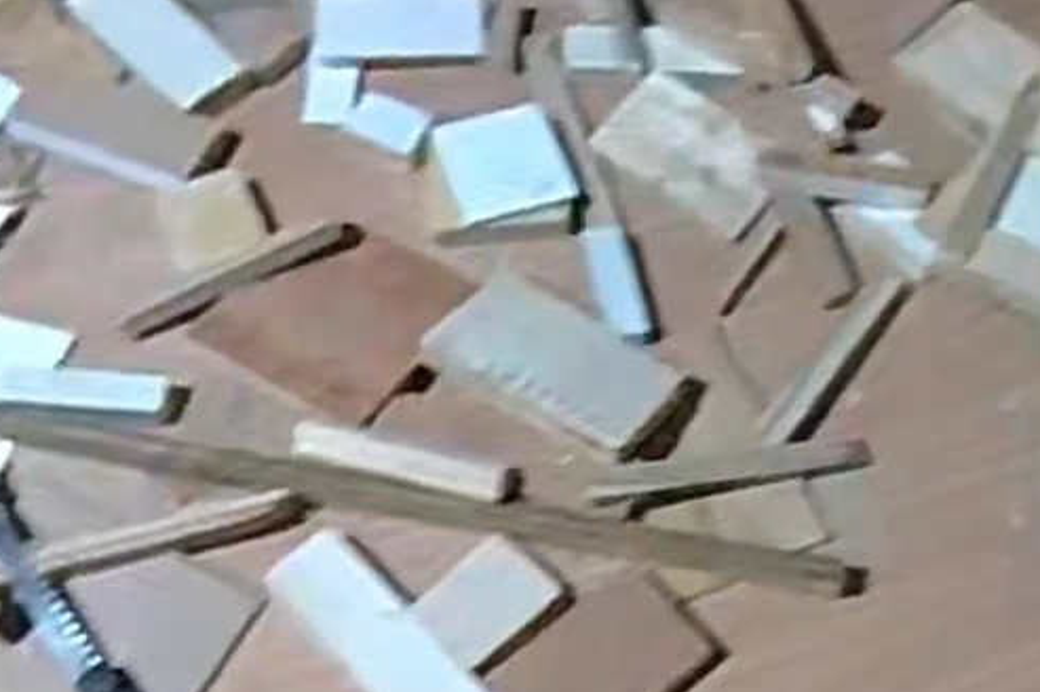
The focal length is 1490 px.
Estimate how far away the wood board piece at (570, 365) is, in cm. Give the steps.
Edges: (453, 308), (658, 427)
Real size ≈ 12.9 cm
Apparent size = √((658 - 453)² + (427 - 308)²) = 237 px
Distance from the camera = focal length · real size / apparent size = 1490 · 12.9 / 237 = 81.1 cm
